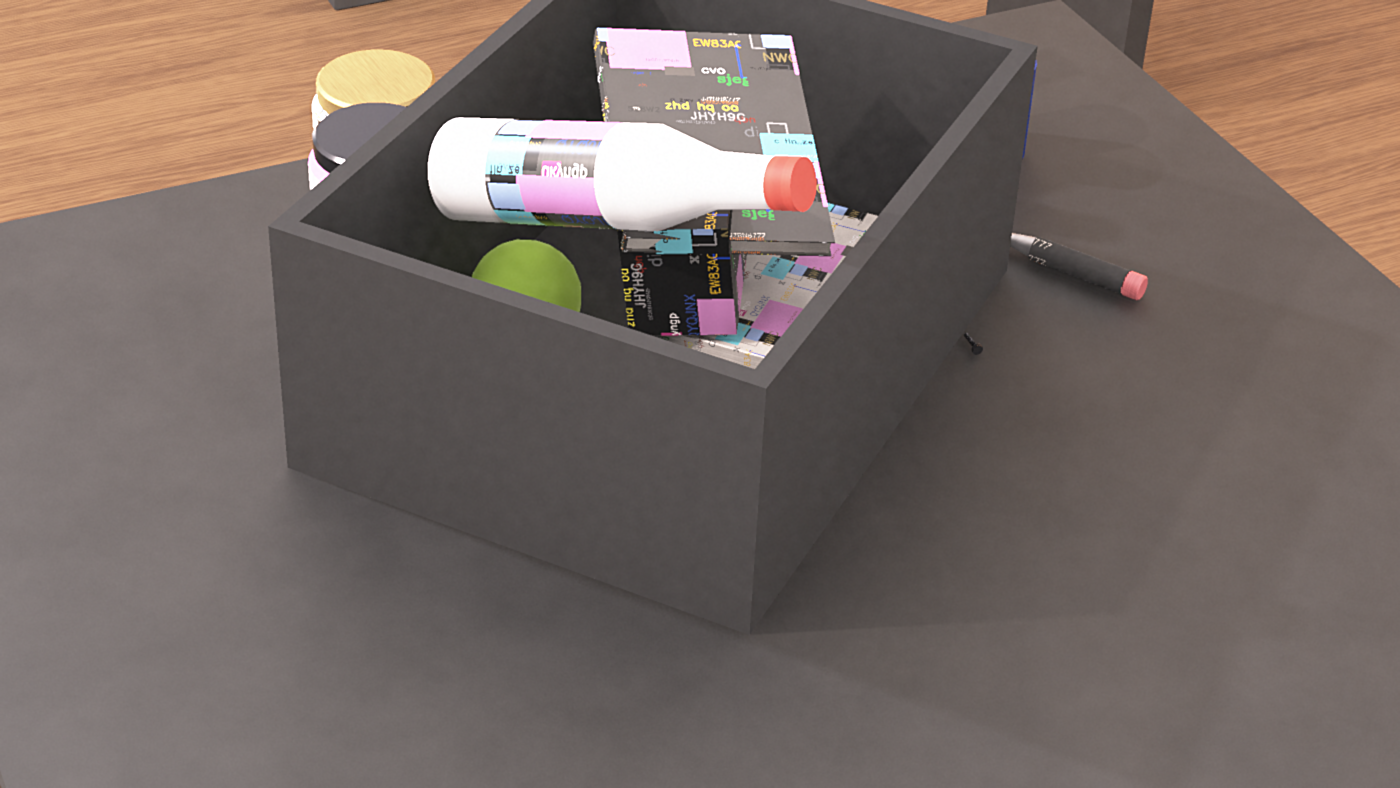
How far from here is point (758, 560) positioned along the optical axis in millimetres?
1347

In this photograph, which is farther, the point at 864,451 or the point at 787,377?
the point at 864,451

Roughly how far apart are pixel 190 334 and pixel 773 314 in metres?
0.371

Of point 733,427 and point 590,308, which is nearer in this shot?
point 733,427

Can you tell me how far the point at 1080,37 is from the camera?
6.282 ft

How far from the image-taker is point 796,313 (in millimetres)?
1499

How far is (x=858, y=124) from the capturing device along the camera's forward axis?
1636mm

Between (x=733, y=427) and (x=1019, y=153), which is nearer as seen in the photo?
(x=733, y=427)

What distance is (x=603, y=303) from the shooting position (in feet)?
5.281

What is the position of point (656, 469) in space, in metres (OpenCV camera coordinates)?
(-0.023, 0.040, 1.336)

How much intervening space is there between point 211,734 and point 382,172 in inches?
13.54

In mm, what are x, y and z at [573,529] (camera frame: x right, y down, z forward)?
(-70, 75, 1390)

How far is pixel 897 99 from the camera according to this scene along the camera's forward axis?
1.612 m

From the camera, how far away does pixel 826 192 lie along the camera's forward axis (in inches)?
66.07

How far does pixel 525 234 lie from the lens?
64.92 inches

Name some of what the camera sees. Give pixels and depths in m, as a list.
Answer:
- bottle [602, 175]: 1.390 m

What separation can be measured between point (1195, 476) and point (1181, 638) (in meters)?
0.145

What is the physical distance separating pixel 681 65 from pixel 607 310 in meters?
0.171
